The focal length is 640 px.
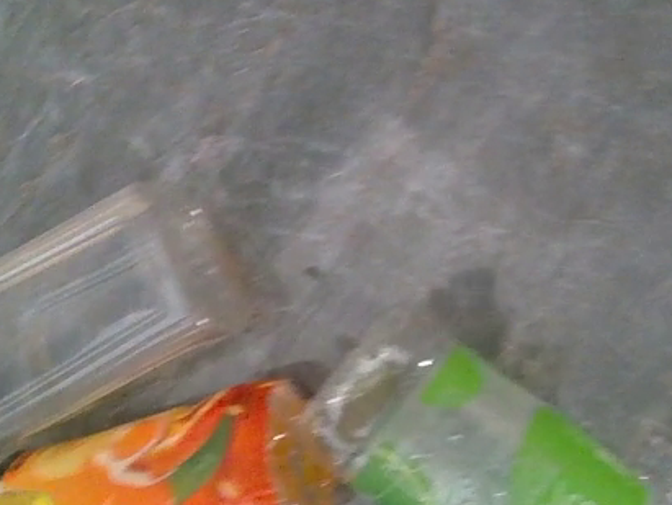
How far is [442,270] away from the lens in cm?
24.1

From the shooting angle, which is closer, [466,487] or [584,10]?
[466,487]

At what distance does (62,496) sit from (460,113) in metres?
0.192

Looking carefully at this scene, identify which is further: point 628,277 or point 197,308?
point 628,277

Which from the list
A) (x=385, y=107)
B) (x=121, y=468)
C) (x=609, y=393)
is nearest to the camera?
(x=121, y=468)

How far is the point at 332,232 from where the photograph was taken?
25.1 cm

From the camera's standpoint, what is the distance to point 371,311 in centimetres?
24.6

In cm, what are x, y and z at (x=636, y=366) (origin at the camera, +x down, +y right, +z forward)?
(4.2, 11.0, 22.5)

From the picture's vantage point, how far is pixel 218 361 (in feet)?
0.842

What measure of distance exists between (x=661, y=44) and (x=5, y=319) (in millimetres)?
249

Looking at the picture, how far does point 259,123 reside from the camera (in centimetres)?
26.0

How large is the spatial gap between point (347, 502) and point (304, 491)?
53 millimetres

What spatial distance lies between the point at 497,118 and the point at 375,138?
0.047 m

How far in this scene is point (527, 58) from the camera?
0.241 meters

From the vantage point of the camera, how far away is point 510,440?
17.8 cm

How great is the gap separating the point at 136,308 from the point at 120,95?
0.109 metres

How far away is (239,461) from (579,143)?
0.164 m

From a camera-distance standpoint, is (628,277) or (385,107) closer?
(628,277)

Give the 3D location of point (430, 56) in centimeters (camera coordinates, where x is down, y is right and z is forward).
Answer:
(-7.5, 3.7, 24.8)

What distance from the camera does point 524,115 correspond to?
0.786 ft

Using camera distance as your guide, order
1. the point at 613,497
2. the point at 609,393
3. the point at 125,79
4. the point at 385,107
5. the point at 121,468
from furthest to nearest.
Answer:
the point at 125,79 → the point at 385,107 → the point at 609,393 → the point at 121,468 → the point at 613,497

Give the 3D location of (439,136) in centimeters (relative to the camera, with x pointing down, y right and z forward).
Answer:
(-4.4, 4.0, 24.5)

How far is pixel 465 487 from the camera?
178mm
